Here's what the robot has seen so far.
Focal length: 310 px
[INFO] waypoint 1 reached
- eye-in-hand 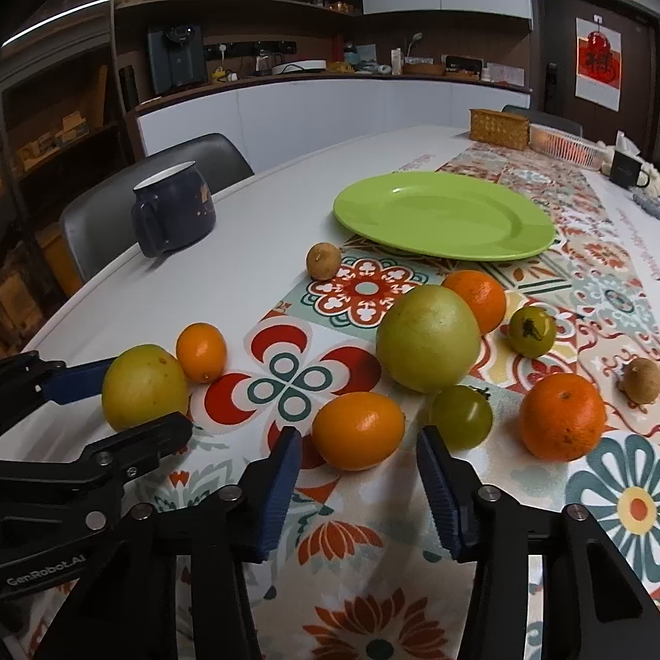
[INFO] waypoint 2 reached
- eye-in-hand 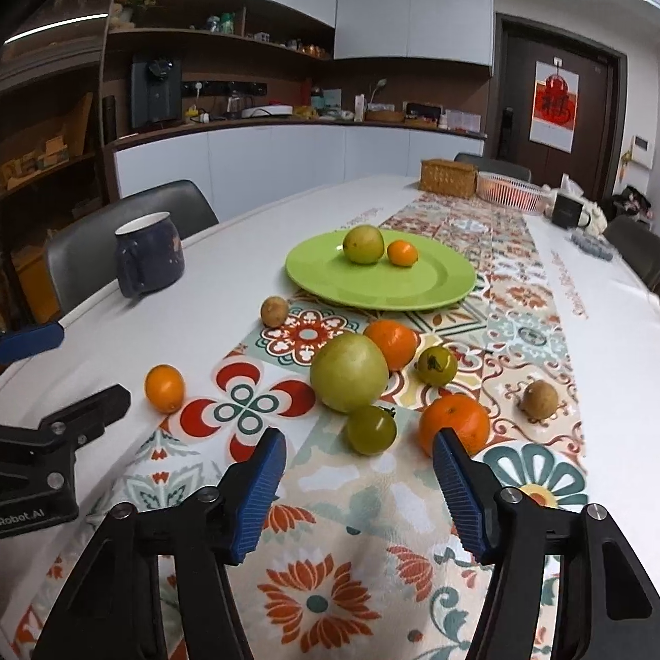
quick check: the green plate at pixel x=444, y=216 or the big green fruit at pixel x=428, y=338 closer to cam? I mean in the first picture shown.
The big green fruit.
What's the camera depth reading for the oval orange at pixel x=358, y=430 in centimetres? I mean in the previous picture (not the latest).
11.2 cm.
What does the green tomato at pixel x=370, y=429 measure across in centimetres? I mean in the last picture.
3.2 cm.
